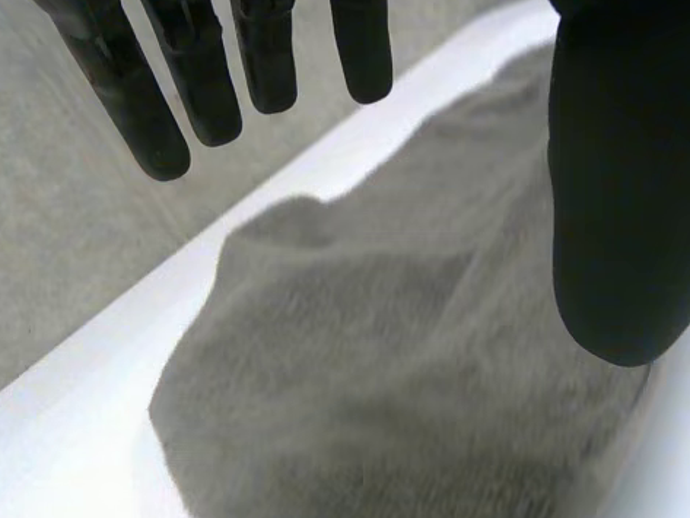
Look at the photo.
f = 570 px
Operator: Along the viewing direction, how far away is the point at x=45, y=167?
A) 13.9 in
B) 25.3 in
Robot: B) 25.3 in
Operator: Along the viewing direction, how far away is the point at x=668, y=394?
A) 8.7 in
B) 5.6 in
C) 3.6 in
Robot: A) 8.7 in
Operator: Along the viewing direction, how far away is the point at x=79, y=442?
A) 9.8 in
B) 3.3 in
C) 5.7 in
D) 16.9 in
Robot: D) 16.9 in
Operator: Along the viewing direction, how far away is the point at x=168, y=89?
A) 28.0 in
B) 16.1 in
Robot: A) 28.0 in
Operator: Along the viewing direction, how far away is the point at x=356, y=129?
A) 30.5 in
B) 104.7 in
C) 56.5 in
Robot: A) 30.5 in
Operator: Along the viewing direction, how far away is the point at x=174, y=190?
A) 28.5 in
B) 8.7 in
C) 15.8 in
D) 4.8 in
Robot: A) 28.5 in
